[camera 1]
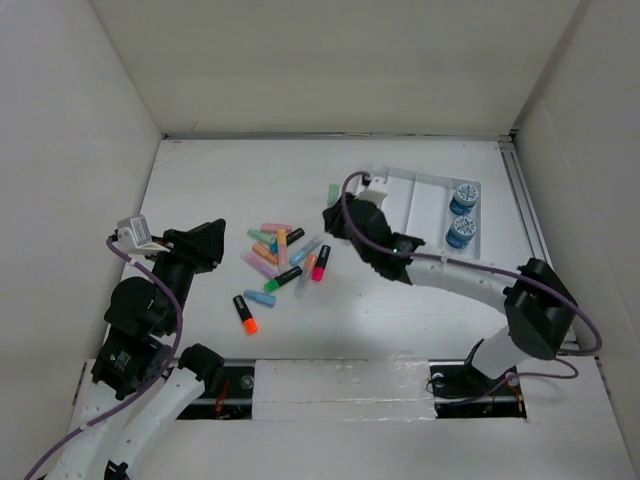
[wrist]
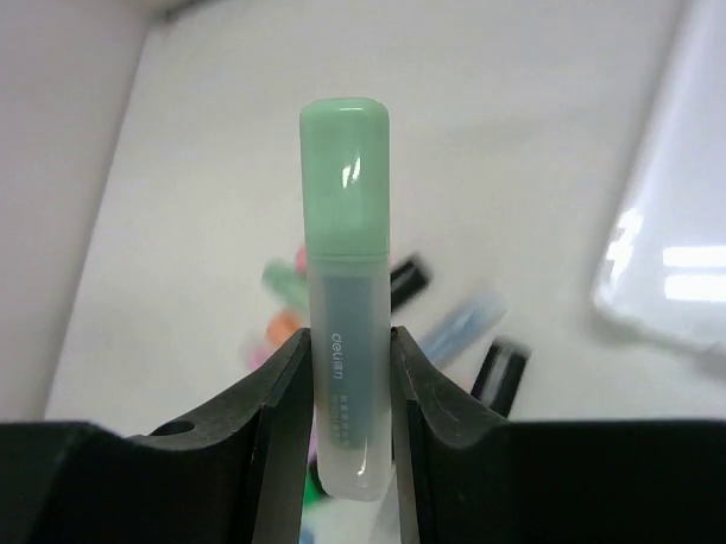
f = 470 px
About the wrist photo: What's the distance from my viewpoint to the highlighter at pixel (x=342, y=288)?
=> 125 millimeters.
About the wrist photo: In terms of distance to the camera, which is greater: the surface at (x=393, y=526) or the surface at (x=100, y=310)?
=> The surface at (x=100, y=310).
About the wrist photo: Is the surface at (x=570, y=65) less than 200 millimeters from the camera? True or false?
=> False.
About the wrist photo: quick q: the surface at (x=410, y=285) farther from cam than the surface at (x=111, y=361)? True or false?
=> False.
